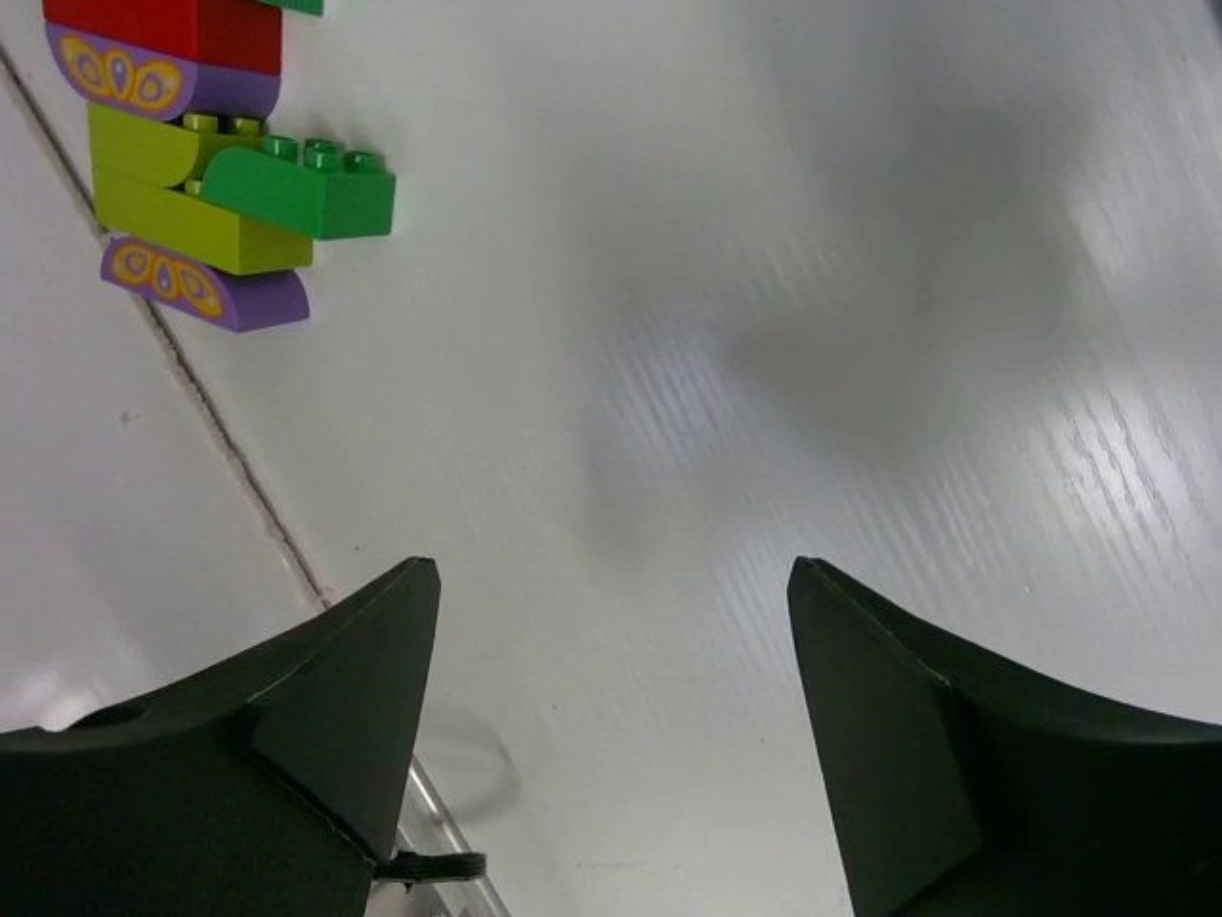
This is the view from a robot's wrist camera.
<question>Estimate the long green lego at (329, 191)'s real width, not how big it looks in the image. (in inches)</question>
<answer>1.0 in.</answer>
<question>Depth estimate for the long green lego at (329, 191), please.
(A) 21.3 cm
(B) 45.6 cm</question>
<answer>A</answer>
